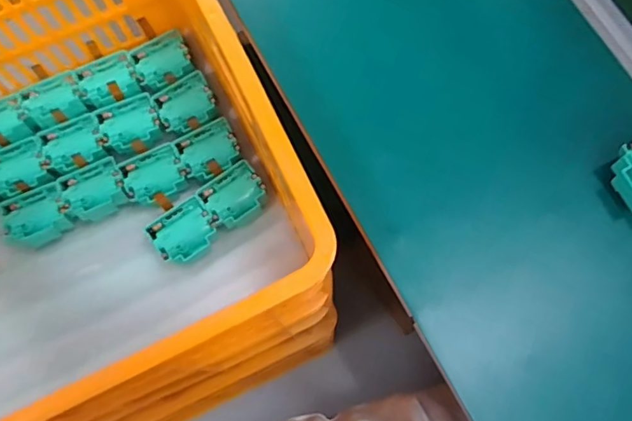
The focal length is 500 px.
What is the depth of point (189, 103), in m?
0.638
